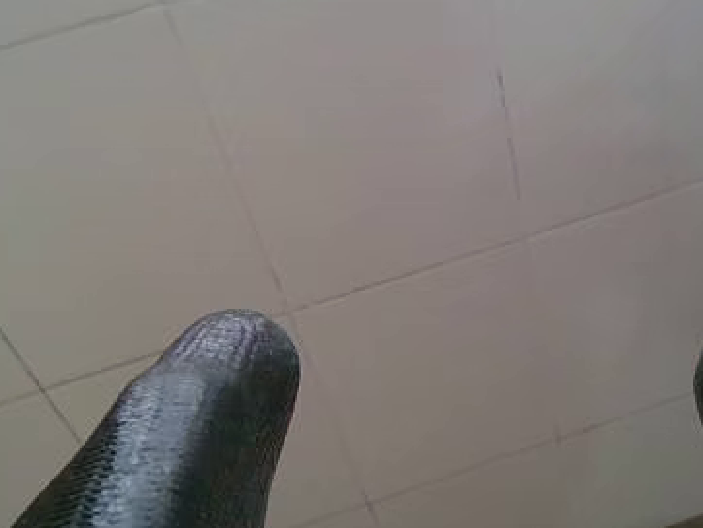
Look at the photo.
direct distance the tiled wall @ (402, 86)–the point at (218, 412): 19 in
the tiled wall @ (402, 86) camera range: 21 in
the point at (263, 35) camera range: 20 in
